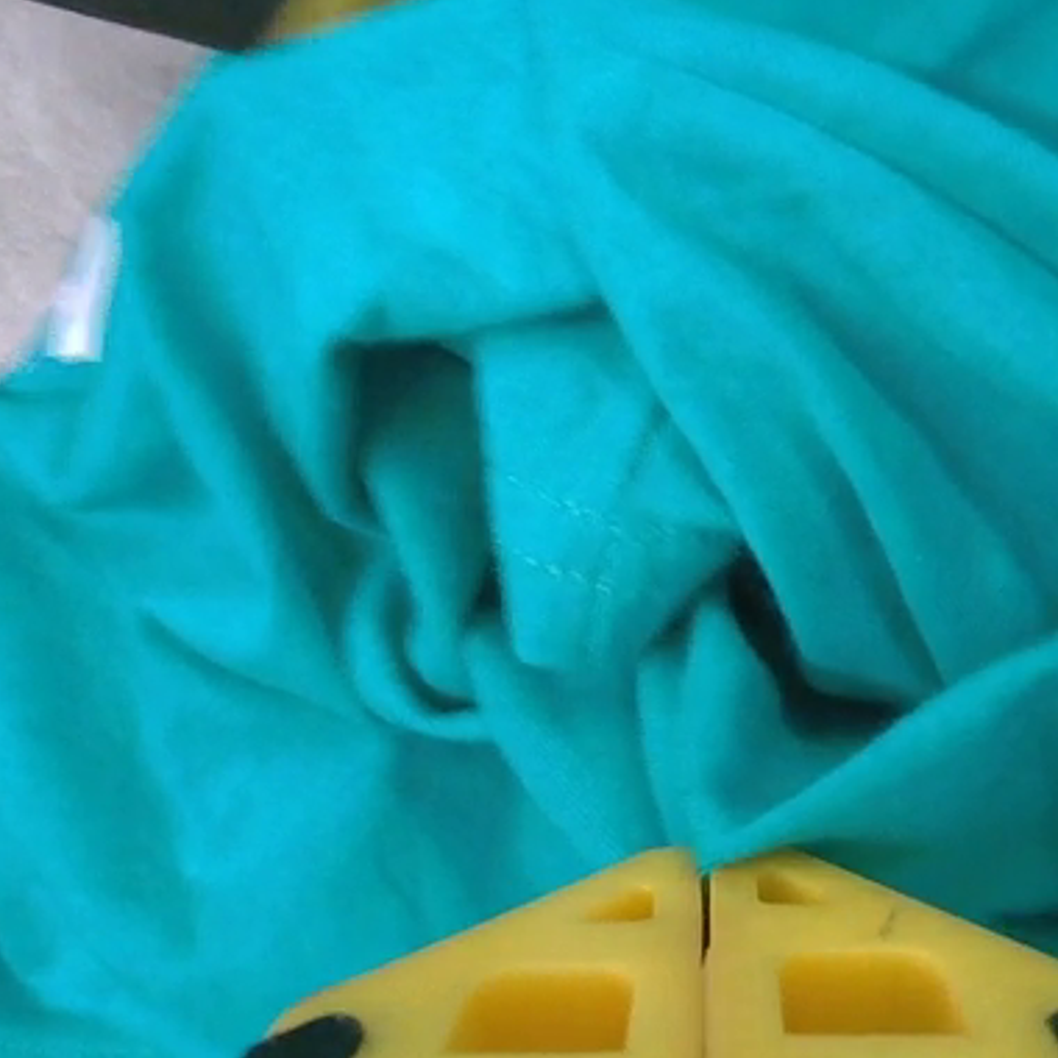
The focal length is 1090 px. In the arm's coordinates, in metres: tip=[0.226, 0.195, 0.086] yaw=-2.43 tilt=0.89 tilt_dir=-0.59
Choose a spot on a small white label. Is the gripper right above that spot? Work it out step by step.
Small white label: pixel (79, 290)
Spot straight below the gripper: (819, 910)
Gap right in the image ~ -0.159 m
Gap up in the image ~ 0.131 m
Image right, in the arm's axes = (cos(yaw), sin(yaw)) = (cos(-2.43), sin(-2.43)) = (-0.757, -0.653)
Image up, in the arm's axes = (-sin(yaw), cos(yaw)) = (0.653, -0.757)
Move = gap right * image right + gap up * image up = -0.159 * (-0.757, -0.653) + 0.131 * (0.653, -0.757) = (0.206, 0.005) m
Target = tip + move = (0.226, 0.195) + (0.206, 0.005) = (0.432, 0.200) m
Length of the move = sqrt(0.206**2 + 0.005**2) = 0.206 m
Lined up (within 0.02 m)? 0.206 >= 0.02, so no
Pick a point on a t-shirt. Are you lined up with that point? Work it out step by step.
T-shirt: pixel (1053, 371)
Spot straight below the gripper: (819, 910)
Gap right in the image ~ 0.035 m
Gap up in the image ~ 0.044 m
Image right, in the arm's axes = (cos(yaw), sin(yaw)) = (cos(-2.43), sin(-2.43)) = (-0.757, -0.653)
Image up, in the arm's axes = (-sin(yaw), cos(yaw)) = (0.653, -0.757)
Move = gap right * image right + gap up * image up = 0.035 * (-0.757, -0.653) + 0.044 * (0.653, -0.757) = (0.002, -0.056) m
Target = tip + move = (0.226, 0.195) + (0.002, -0.056) = (0.228, 0.139) m
Length of the move = sqrt(0.002**2 + (-0.056)**2) = 0.056 m
Lined up (within 0.02 m)? 0.056 >= 0.02, so no
